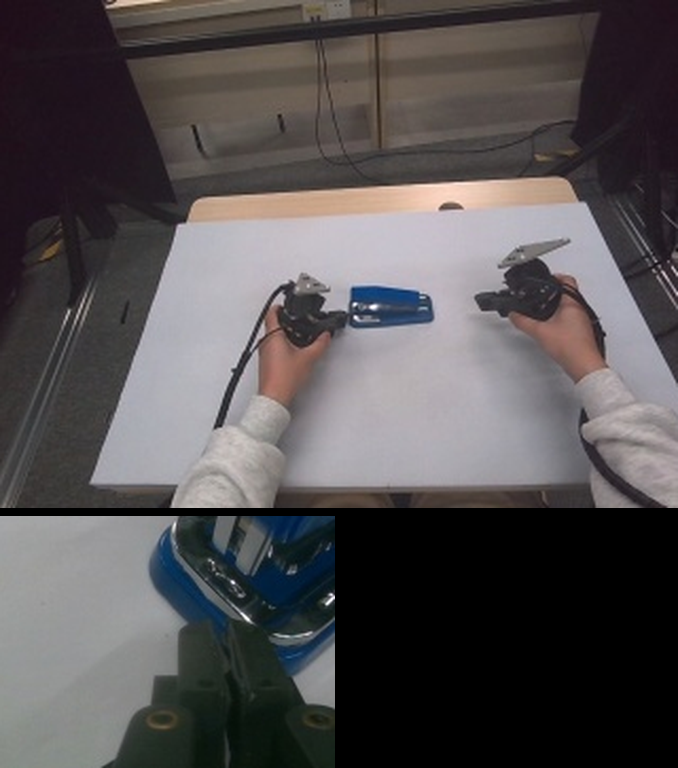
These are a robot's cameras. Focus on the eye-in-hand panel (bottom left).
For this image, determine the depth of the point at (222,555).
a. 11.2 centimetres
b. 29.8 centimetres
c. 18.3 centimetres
a. 11.2 centimetres
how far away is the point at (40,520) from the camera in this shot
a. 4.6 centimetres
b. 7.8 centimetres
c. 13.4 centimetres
c. 13.4 centimetres
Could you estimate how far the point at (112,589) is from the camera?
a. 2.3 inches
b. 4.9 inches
b. 4.9 inches
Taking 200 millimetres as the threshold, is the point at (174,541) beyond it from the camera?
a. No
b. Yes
a. No
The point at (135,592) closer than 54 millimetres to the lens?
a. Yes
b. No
b. No
